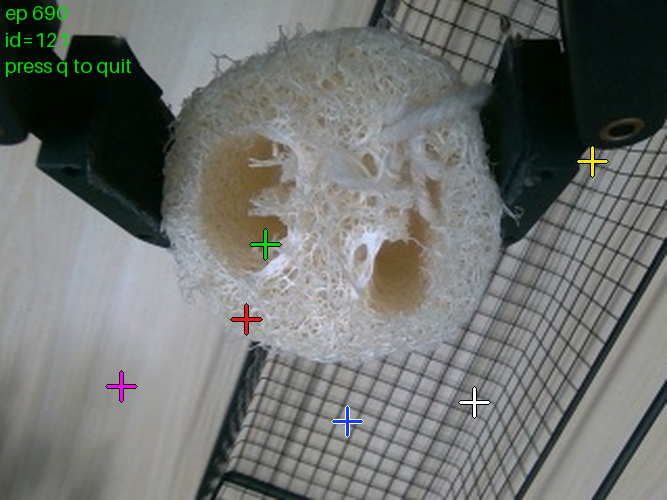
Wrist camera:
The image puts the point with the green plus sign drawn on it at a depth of 7.4 cm.
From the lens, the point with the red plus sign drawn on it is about 7.6 cm away.
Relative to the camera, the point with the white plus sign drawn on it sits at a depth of 28.5 cm.
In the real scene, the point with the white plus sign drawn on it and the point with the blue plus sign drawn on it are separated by 8.4 cm, point to point.
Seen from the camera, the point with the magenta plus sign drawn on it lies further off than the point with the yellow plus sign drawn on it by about 7.3 cm.
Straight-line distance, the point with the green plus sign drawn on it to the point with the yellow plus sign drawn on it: 23.4 cm.
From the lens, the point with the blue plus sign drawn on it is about 29.9 cm away.
